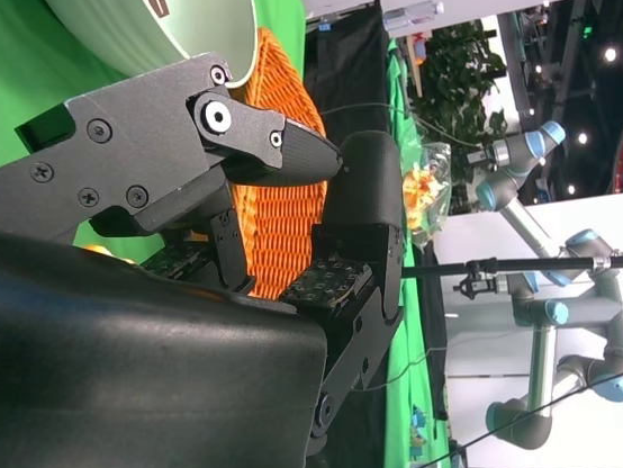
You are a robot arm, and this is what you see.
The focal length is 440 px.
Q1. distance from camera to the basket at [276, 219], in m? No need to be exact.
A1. 0.53

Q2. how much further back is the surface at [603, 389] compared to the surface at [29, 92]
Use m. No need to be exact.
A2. 1.16

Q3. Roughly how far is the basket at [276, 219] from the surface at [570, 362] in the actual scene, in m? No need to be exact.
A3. 1.45

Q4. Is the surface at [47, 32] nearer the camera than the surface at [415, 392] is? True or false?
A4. true

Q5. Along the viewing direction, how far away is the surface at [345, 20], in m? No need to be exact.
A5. 1.28

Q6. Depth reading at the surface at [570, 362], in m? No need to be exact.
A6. 1.50

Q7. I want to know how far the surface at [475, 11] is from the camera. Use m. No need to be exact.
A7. 2.60

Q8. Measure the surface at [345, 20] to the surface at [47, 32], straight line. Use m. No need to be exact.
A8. 1.14

